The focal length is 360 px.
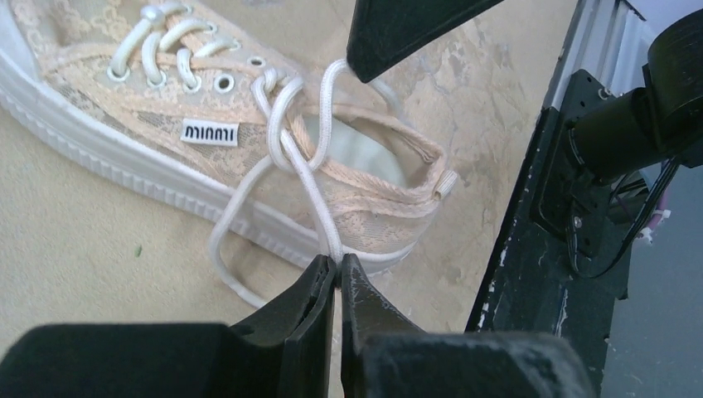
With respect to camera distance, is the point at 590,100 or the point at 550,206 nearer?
the point at 550,206

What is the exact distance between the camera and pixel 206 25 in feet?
0.548

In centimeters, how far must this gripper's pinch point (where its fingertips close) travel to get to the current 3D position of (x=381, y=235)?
3.2

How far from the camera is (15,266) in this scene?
15.7cm

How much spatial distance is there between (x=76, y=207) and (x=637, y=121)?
371mm

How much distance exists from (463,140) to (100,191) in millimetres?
247

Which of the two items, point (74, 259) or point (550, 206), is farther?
point (550, 206)

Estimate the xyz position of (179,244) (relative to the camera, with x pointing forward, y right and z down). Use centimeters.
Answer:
(18.6, -9.3, 2.2)

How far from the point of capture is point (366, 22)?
0.407 feet

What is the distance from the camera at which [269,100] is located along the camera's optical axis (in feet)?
0.489

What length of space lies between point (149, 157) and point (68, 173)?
59mm

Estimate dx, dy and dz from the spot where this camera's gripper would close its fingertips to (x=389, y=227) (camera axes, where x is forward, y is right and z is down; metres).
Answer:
(0.021, 0.023, -0.013)

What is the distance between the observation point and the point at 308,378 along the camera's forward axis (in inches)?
2.35

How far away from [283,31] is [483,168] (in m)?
0.185

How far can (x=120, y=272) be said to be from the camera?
172mm

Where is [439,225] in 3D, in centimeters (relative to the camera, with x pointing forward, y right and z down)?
(25.5, 5.9, 1.7)

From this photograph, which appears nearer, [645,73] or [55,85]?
[55,85]

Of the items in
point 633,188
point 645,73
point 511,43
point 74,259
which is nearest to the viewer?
point 74,259

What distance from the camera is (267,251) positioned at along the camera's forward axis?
0.664 ft

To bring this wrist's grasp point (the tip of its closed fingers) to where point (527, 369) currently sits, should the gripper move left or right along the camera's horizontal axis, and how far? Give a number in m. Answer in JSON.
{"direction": "right", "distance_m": 0.023}

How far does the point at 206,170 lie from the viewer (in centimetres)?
15.6

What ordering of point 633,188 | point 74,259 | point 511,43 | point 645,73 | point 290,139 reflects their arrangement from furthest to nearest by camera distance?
point 511,43 > point 633,188 > point 645,73 > point 74,259 > point 290,139

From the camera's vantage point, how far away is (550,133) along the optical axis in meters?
0.331

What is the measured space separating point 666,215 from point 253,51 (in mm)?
403

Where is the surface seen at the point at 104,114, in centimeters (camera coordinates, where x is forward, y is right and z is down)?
(14.8, -10.6, -3.7)

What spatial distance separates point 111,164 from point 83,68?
4.2 cm

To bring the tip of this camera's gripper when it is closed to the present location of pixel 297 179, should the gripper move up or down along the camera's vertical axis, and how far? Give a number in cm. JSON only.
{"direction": "up", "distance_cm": 3.5}
